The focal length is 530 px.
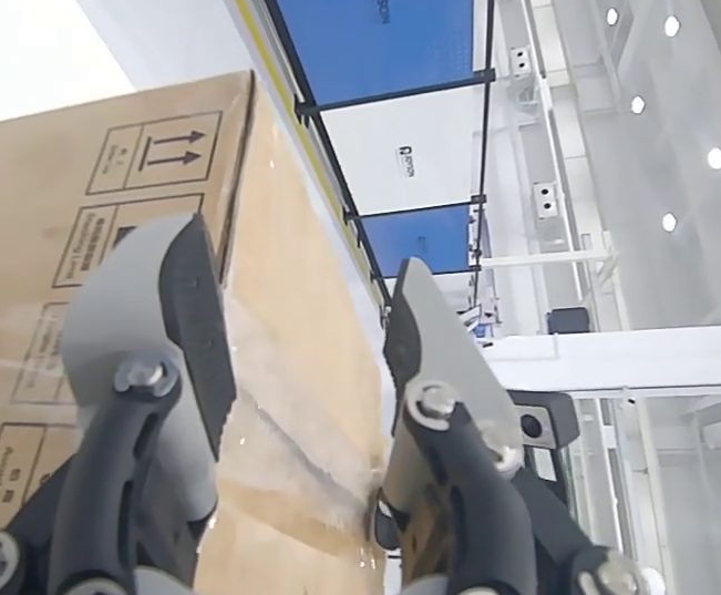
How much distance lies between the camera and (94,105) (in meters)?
0.194

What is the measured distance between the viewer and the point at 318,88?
2974 millimetres

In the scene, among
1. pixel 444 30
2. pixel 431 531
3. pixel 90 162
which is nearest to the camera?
pixel 431 531

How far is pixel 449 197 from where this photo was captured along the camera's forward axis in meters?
4.116

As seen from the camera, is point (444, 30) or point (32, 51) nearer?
point (32, 51)

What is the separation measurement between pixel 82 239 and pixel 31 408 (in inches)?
2.20

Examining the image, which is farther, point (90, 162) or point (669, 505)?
point (669, 505)

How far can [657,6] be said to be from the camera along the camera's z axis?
311.69 inches

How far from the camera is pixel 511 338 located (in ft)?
23.693

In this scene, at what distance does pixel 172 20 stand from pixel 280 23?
1055 mm

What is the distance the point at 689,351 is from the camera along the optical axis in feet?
22.120

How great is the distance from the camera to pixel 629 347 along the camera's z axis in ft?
22.485

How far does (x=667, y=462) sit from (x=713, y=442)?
0.722 meters

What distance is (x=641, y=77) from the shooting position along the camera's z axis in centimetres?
807.2

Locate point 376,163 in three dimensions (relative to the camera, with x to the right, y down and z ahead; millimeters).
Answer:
(108, -928, 3683)

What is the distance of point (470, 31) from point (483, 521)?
2996 mm

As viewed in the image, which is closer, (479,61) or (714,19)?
(479,61)

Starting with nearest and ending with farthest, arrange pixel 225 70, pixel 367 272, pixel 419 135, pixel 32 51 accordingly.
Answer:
1. pixel 32 51
2. pixel 225 70
3. pixel 419 135
4. pixel 367 272

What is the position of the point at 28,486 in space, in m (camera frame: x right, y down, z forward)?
(-0.081, 0.047, 0.120)

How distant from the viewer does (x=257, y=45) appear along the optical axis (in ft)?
8.005

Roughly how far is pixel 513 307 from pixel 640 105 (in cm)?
353.9

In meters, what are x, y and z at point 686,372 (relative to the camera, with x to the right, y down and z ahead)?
(3.789, 0.883, 6.724)

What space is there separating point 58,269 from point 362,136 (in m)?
3.411
